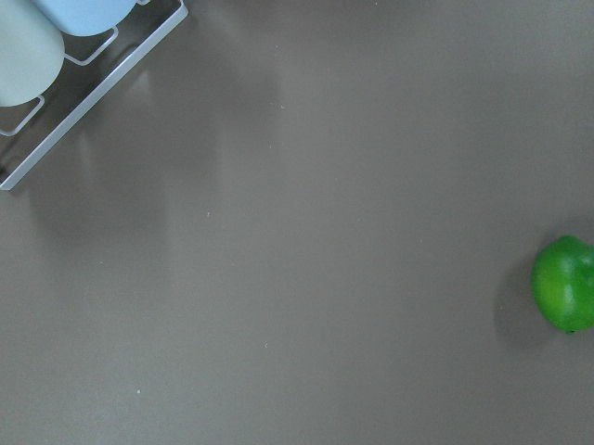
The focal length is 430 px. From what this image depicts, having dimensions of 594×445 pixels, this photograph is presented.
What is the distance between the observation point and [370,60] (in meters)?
0.356

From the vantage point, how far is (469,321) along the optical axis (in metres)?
0.354

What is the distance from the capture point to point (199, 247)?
36.3 centimetres

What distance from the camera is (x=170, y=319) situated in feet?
1.193

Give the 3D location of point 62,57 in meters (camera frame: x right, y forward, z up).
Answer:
(-0.157, 0.287, 0.112)

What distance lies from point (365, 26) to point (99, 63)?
0.223m

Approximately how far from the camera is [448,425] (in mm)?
355

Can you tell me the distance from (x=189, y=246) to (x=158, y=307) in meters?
0.058

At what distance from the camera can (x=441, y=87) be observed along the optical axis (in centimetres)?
35.4

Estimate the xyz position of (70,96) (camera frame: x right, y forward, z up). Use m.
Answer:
(-0.191, 0.361, 0.108)

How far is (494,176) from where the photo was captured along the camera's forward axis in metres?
0.353

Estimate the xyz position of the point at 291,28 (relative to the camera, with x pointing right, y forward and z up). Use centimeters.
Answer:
(-0.5, 35.9, 16.4)

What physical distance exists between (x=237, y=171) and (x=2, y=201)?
204 millimetres

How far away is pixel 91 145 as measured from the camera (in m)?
0.365

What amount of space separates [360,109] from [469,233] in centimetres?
13.5

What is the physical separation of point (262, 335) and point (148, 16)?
281 mm

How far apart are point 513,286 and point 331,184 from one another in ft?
0.559

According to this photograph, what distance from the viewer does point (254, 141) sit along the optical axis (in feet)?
1.182
